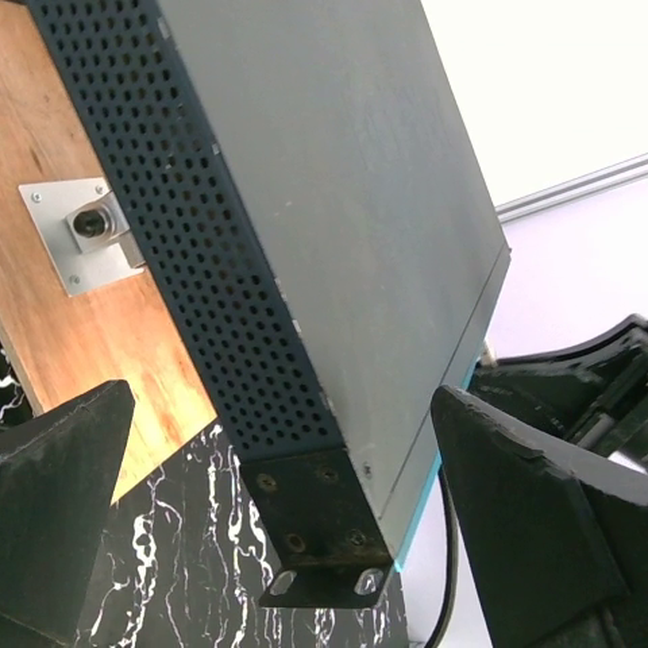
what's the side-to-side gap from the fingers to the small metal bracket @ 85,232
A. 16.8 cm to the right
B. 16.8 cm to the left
B
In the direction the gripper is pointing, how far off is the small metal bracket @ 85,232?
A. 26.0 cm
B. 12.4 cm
A
